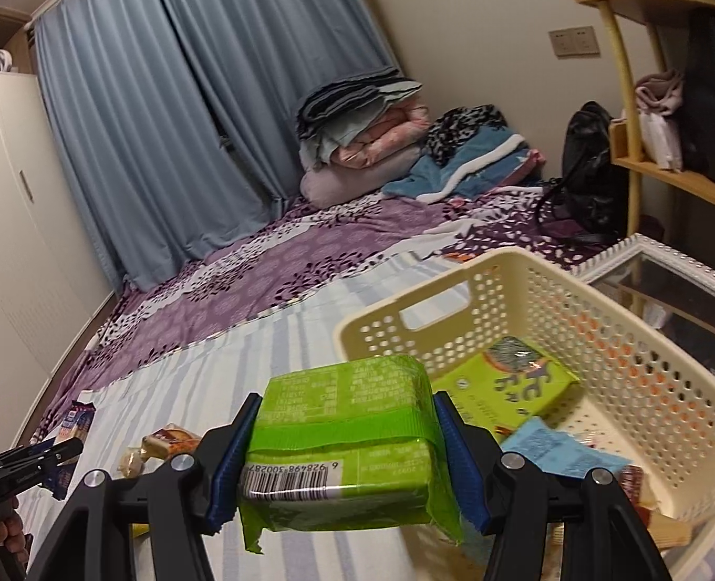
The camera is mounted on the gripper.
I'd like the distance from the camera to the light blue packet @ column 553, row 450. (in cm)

14.5

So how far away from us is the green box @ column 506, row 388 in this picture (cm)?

23.0

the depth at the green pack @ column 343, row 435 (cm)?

8.7

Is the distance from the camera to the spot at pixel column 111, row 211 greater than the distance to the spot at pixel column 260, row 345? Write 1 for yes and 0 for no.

1

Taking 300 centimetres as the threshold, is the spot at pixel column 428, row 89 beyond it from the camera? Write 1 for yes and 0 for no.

0

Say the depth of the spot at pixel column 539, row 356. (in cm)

23.9

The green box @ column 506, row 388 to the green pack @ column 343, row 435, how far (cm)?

19.3

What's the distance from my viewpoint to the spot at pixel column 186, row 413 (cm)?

41.2

